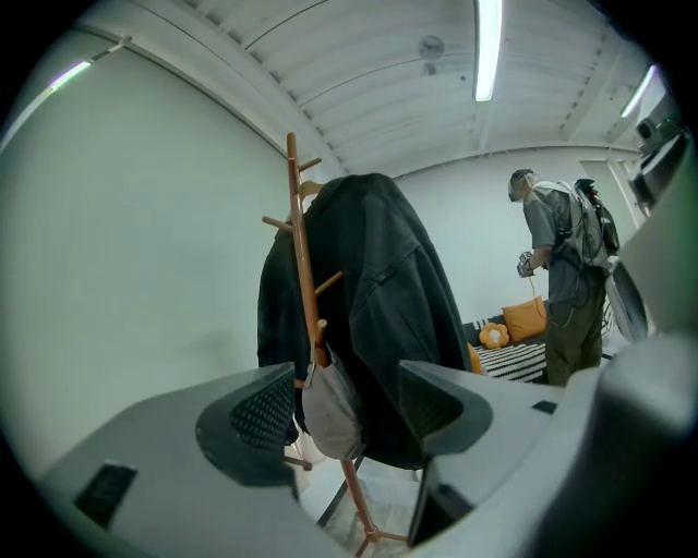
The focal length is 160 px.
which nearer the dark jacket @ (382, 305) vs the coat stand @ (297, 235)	the dark jacket
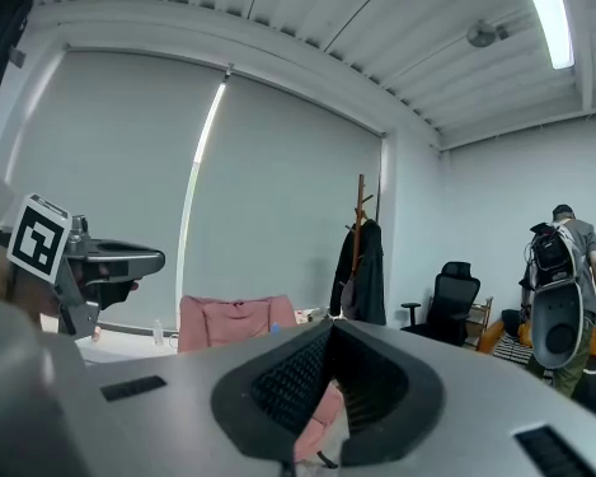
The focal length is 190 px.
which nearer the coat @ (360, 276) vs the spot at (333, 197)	the coat @ (360, 276)
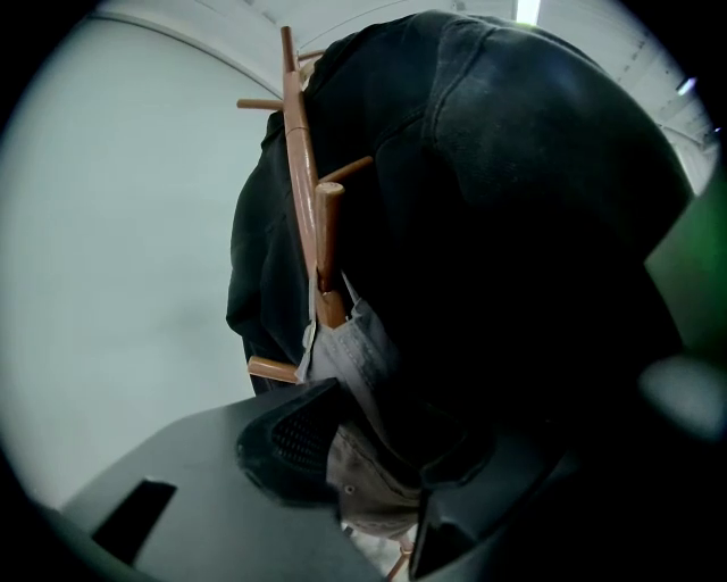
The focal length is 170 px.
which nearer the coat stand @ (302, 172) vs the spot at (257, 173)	the coat stand @ (302, 172)
